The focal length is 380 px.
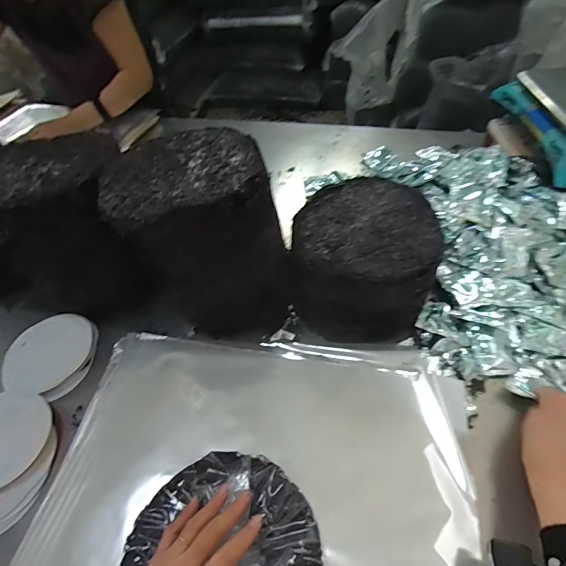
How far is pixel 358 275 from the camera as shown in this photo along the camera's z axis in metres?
0.478

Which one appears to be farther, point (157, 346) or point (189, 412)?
point (157, 346)

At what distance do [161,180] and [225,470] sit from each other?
1.152 ft

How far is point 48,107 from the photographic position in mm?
1211

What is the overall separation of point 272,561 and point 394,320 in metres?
0.314

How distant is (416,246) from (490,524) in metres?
0.330

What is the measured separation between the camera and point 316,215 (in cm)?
56.3

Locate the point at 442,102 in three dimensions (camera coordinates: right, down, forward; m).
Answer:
(0.615, -0.697, 1.440)

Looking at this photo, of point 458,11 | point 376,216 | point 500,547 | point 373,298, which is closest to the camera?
point 500,547

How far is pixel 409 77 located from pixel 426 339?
1442 millimetres

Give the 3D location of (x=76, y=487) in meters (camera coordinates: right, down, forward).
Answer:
(-0.245, 0.242, 0.452)

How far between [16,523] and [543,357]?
683mm

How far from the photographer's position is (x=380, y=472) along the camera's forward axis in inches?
16.82

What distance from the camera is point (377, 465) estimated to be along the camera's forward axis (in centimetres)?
43.3

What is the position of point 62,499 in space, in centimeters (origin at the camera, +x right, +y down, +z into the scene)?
(-25.6, 25.0, 44.2)

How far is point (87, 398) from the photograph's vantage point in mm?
545

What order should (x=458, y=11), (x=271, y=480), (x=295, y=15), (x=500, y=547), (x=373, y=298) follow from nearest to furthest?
1. (x=500, y=547)
2. (x=271, y=480)
3. (x=373, y=298)
4. (x=458, y=11)
5. (x=295, y=15)

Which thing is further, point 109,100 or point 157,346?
point 109,100

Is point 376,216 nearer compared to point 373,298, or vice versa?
point 373,298

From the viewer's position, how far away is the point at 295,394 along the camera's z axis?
503 mm

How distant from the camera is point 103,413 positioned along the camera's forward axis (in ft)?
1.672

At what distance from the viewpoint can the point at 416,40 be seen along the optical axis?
1469mm

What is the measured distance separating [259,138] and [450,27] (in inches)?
34.25
